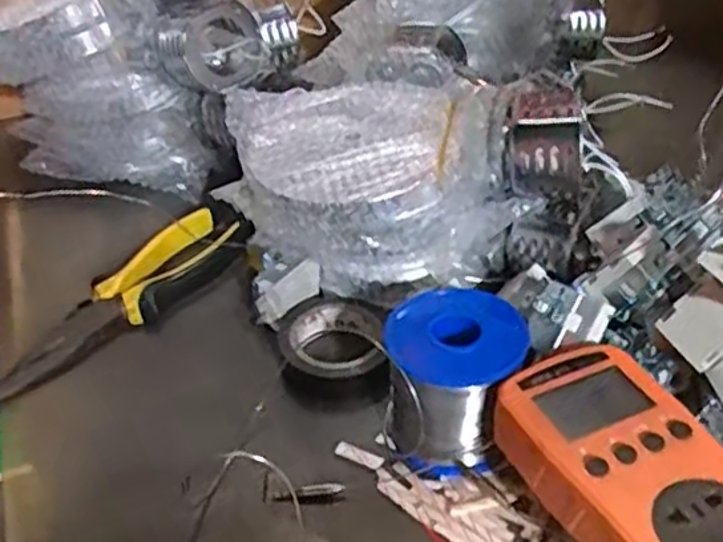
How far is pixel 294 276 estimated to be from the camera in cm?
47.0

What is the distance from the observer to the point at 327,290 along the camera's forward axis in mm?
483

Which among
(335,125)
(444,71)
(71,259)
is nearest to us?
(335,125)

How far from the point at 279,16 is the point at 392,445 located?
13.47 inches

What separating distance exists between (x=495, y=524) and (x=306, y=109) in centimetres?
25.8

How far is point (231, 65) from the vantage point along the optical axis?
55.2 cm

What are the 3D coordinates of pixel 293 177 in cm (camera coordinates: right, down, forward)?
(-3.6, -4.9, 43.1)

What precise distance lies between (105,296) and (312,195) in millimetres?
145

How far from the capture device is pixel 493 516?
0.367m

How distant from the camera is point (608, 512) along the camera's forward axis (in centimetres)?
29.4

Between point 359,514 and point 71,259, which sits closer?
point 359,514

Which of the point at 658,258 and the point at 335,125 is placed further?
the point at 335,125

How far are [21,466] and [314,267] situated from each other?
0.603 ft

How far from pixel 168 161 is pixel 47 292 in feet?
0.482

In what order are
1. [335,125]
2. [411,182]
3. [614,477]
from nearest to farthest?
[614,477]
[411,182]
[335,125]

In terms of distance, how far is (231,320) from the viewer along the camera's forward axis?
49.6 cm

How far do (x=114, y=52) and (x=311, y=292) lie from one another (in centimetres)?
22.1

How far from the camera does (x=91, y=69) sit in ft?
1.819

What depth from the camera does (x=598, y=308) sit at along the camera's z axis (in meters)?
0.381

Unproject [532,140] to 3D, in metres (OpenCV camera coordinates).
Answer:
(0.086, -0.066, 0.405)

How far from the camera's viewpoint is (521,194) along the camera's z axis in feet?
1.411

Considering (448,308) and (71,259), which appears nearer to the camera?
(448,308)

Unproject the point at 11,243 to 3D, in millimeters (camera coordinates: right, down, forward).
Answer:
(-254, -20, 603)
